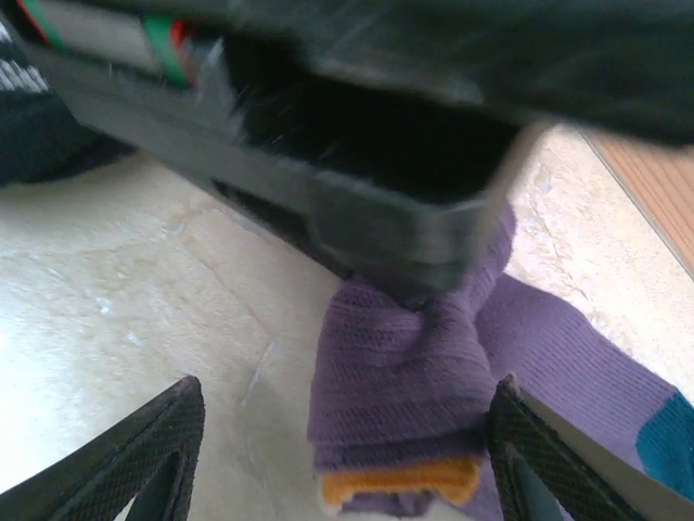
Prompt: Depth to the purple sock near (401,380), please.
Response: Approx. 9.2cm.

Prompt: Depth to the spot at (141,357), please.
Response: Approx. 11.8cm.

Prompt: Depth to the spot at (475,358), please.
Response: Approx. 9.7cm.

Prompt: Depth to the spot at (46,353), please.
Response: Approx. 11.1cm.

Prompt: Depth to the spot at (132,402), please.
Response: Approx. 11.5cm.

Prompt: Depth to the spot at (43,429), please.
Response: Approx. 10.7cm.

